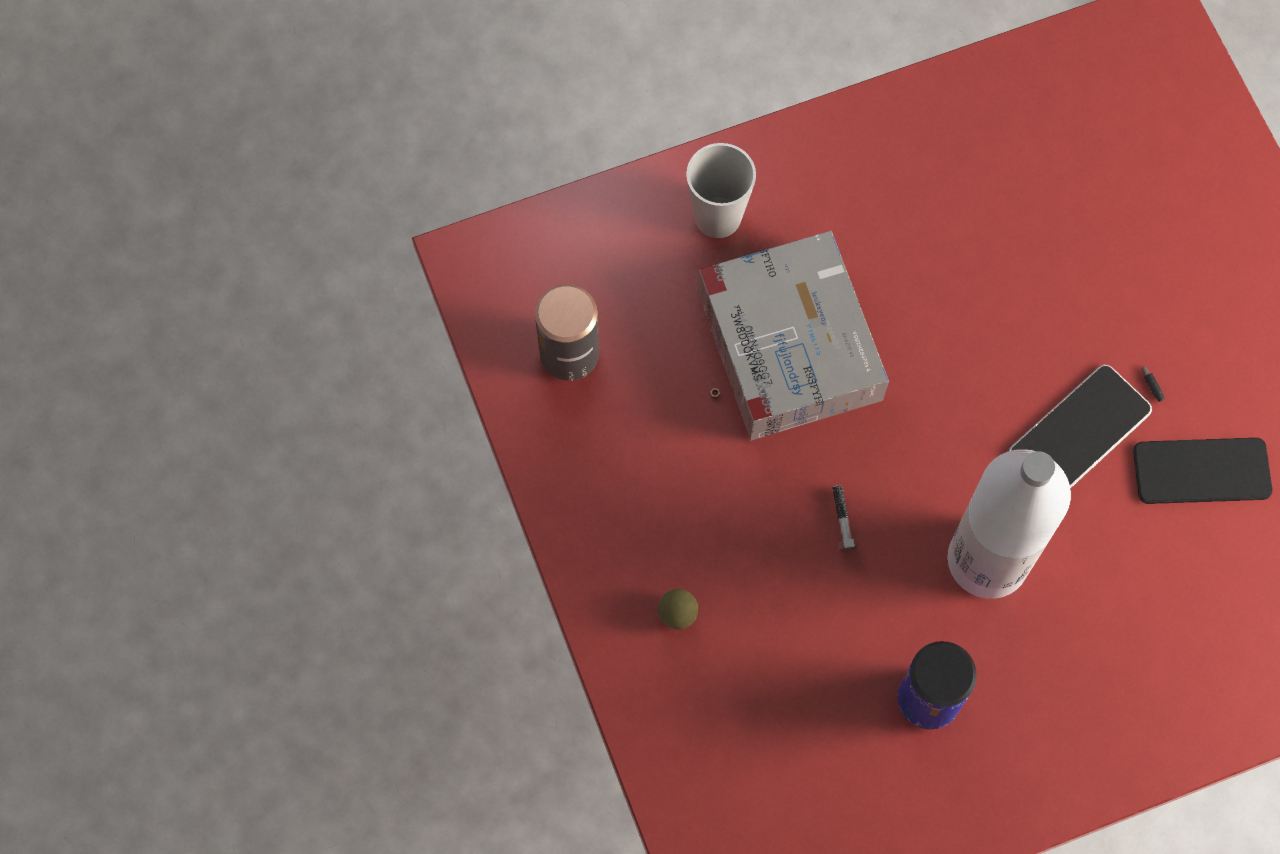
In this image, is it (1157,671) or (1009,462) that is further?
(1157,671)

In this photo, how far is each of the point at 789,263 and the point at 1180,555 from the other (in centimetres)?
52.4

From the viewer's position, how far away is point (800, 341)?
233.7 cm

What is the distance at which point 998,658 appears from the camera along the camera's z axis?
2.28m

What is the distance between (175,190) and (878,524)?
1.58 m

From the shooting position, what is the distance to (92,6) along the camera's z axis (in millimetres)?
3565

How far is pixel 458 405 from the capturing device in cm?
333.1

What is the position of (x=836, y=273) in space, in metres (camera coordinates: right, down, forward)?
(0.214, -0.167, 2.363)

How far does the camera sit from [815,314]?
7.701 ft

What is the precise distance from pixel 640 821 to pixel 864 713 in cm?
26.0

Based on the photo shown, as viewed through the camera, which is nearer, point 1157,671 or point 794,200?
point 1157,671

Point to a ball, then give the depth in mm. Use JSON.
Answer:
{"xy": [677, 609], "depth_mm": 2257}

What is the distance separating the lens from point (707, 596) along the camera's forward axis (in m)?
2.31

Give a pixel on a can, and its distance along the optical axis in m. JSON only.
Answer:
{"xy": [936, 685], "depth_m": 2.149}

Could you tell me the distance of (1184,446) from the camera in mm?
2353

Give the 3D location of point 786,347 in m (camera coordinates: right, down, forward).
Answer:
(0.158, -0.086, 2.334)

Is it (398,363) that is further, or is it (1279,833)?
(398,363)

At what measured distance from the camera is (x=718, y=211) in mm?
2357

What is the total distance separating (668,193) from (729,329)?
211 mm
